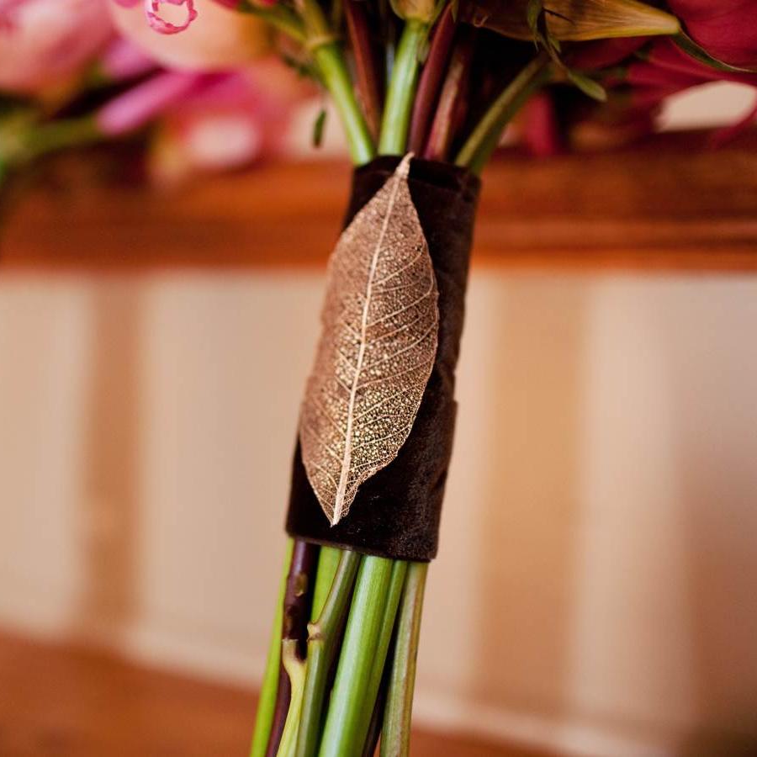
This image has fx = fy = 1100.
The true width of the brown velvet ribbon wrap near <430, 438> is 0.040 m.
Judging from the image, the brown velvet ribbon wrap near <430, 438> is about 0.097 m long.
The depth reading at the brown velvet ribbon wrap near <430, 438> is 0.271 m.
